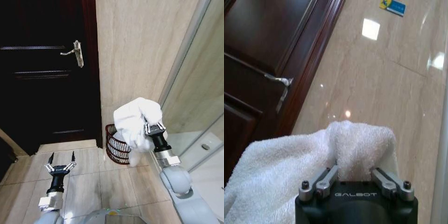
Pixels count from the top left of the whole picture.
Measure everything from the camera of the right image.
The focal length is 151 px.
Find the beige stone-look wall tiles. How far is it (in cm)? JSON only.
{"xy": [388, 84], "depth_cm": 62.1}
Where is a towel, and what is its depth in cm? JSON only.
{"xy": [309, 159], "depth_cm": 19.1}
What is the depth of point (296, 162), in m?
0.192
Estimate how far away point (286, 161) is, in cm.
19.6
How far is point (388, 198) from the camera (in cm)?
12.2
